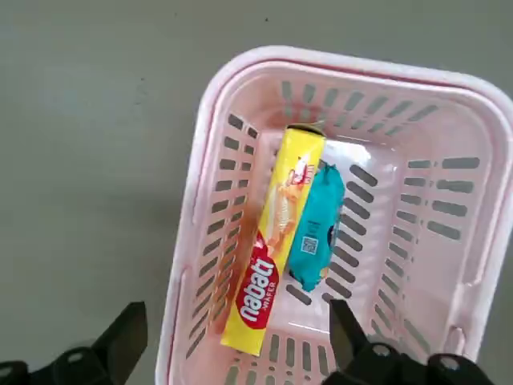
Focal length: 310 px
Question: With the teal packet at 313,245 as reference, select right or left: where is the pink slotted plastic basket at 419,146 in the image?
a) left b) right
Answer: b)

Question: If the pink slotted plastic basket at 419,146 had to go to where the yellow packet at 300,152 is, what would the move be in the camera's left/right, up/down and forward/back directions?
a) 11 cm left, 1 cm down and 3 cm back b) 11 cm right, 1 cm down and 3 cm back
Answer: a)

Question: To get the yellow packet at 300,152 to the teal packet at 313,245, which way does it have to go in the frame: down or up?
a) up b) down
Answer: b)

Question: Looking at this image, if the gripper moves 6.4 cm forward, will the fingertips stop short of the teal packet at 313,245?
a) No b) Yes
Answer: b)

